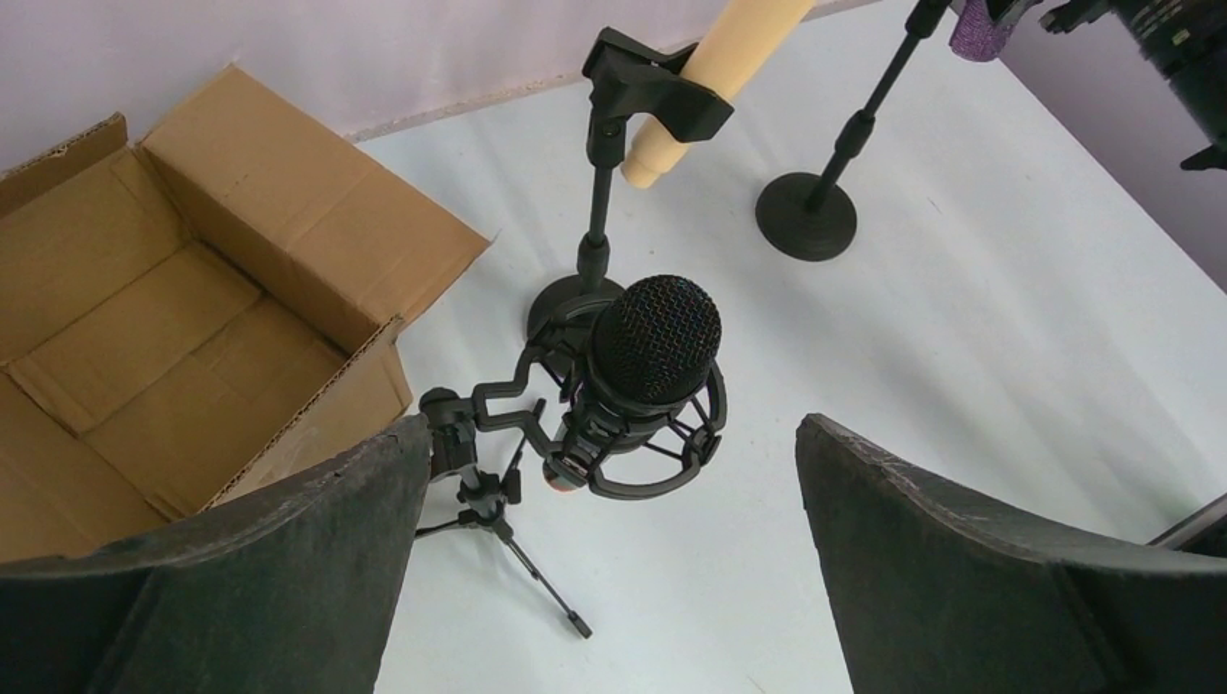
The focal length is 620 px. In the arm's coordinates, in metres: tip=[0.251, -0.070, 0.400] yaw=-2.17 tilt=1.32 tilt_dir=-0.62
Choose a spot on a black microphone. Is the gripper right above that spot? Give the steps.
Black microphone: pixel (646, 360)
Spot straight below the gripper: (580, 580)
Gap right in the picture ~ 0.018 m
Gap up in the picture ~ 0.048 m
Picture right, in the arm's axes = (cos(yaw), sin(yaw)) = (cos(-2.17), sin(-2.17)) = (-0.564, -0.826)
Picture up, in the arm's axes = (-sin(yaw), cos(yaw)) = (0.826, -0.564)
Move = gap right * picture right + gap up * picture up = 0.018 * (-0.564, -0.826) + 0.048 * (0.826, -0.564) = (0.029, -0.042) m
New position = tip + move = (0.251, -0.070) + (0.029, -0.042) = (0.280, -0.112) m
Distance to move = sqrt(0.029**2 + (-0.042)**2) = 0.051 m
Lined up (within 0.02 m)? 0.051 >= 0.02, so no
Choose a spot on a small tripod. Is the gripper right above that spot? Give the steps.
Small tripod: pixel (488, 492)
Spot straight below the gripper: (580, 580)
Gap right in the picture ~ -0.073 m
Gap up in the picture ~ 0.061 m
Picture right, in the arm's axes = (cos(yaw), sin(yaw)) = (cos(-2.17), sin(-2.17)) = (-0.564, -0.826)
Picture up, in the arm's axes = (-sin(yaw), cos(yaw)) = (0.826, -0.564)
Move = gap right * picture right + gap up * picture up = -0.073 * (-0.564, -0.826) + 0.061 * (0.826, -0.564) = (0.092, 0.026) m
New position = tip + move = (0.251, -0.070) + (0.092, 0.026) = (0.343, -0.044) m
Distance to move = sqrt(0.092**2 + 0.026**2) = 0.096 m
Lined up (within 0.02 m)? 0.096 >= 0.02, so no
